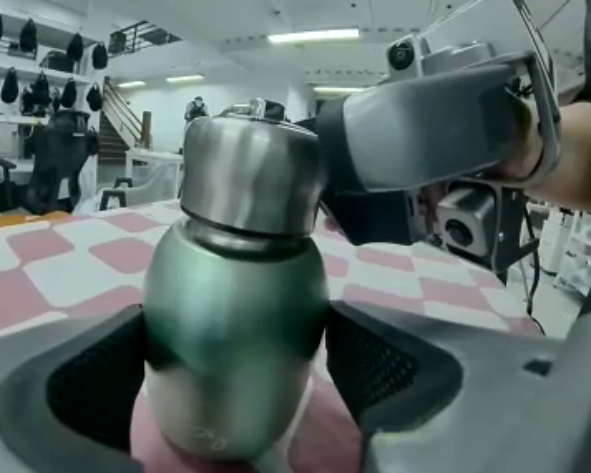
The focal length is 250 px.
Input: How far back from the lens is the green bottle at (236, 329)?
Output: The green bottle at (236, 329) sits about 81 millimetres away.
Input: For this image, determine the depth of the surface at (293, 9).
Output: Roughly 2471 millimetres.
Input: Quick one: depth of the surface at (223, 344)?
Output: Looks like 81 millimetres.
